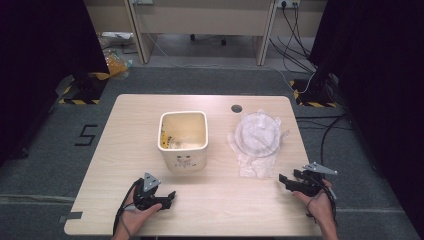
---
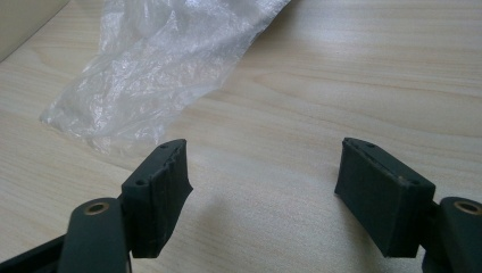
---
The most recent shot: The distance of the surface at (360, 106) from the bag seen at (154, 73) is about 13.9 cm.
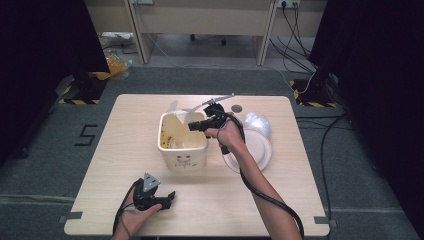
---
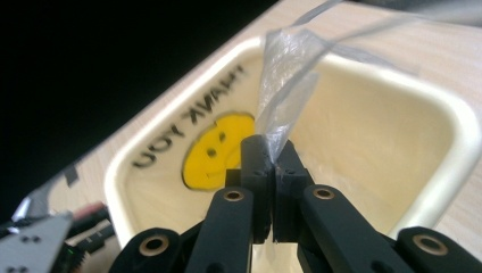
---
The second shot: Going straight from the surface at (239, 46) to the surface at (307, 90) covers 6.2 cm.
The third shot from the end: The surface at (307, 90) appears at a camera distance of 14.3 cm.
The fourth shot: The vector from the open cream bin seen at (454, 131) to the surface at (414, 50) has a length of 27.0 cm.
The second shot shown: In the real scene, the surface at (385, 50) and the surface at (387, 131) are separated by 5.9 cm, point to point.
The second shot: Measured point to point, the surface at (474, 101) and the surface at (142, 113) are 18.1 cm apart.
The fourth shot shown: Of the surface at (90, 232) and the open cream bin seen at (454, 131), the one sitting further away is the surface at (90, 232).
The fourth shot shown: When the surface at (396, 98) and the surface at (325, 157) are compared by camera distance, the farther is the surface at (325, 157).
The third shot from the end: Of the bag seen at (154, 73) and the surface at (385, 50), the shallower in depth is the surface at (385, 50).
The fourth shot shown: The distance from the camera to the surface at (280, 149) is 9.7 cm.
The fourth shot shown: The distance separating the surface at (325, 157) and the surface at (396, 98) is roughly 13.2 cm.
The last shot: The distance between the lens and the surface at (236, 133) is 22.5 cm.
